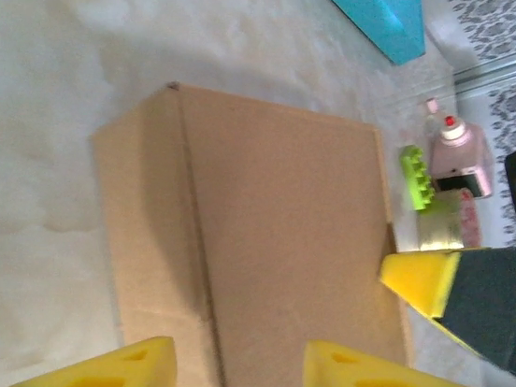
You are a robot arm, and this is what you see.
Up or down in the image to point at the teal box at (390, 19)?
Up
Which way is the teal box, left or right of the gripper jaws?
Right
Estimate how much forward motion is left before the fingertips draw even with the teal box.
Roughly 30.6 centimeters
